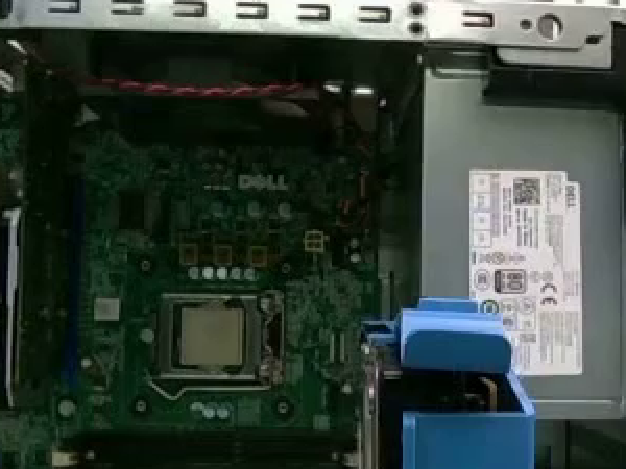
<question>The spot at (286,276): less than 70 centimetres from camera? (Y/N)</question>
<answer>Y</answer>
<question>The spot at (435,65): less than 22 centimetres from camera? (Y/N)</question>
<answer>N</answer>
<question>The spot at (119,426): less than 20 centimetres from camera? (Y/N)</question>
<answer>N</answer>
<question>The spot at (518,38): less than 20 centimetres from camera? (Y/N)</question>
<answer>N</answer>
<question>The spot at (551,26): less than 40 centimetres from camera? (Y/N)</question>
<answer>Y</answer>
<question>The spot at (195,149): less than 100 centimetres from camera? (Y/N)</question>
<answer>Y</answer>
